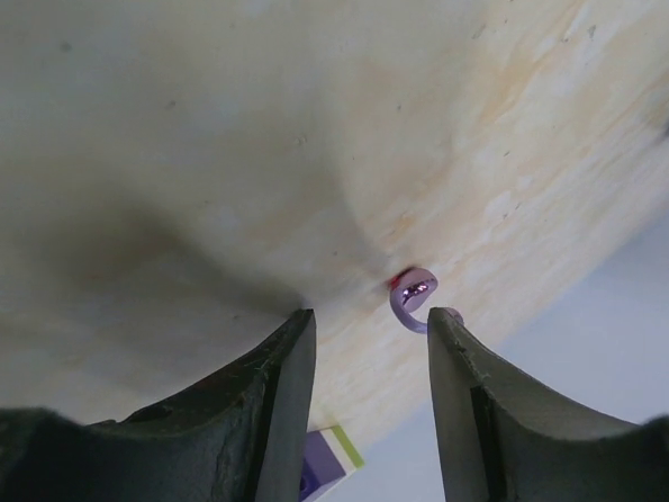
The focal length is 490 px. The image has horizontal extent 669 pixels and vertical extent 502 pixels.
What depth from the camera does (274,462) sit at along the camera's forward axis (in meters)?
0.09

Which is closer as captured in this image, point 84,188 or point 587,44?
point 84,188

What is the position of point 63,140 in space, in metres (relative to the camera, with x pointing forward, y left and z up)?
(0.064, 0.034, 0.014)

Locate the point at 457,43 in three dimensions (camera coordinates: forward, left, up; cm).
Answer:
(9.2, -2.4, 4.0)

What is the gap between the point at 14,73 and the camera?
55 mm

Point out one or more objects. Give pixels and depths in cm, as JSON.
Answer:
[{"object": "earbud", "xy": [414, 294], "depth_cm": 17.5}]

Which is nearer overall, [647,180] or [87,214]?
[87,214]

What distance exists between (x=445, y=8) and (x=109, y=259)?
7.2 cm

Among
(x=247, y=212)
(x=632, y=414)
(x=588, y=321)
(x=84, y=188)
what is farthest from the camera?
(x=588, y=321)

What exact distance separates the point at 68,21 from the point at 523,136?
0.12 meters

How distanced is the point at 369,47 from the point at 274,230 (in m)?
0.04

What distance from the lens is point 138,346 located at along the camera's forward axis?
0.363ft

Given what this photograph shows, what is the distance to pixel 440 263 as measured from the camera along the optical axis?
193 millimetres

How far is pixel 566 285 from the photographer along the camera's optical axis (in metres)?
0.55

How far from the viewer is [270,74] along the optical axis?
73 millimetres

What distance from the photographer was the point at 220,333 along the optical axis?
0.13m

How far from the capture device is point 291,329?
0.12 meters

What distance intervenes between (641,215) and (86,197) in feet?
1.78
